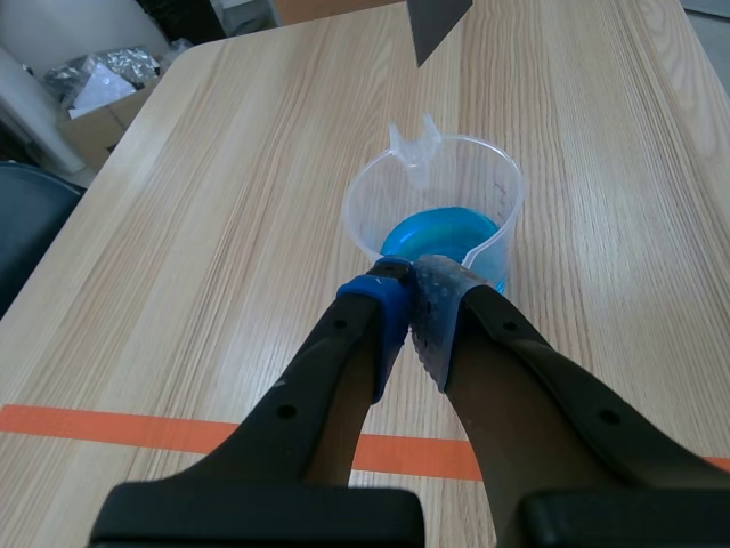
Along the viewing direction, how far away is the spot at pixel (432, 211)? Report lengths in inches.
Somewhere near 11.3 in.
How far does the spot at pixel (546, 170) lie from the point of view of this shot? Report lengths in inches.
Looks like 13.5 in.
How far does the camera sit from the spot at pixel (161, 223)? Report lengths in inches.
The depth is 16.6 in.
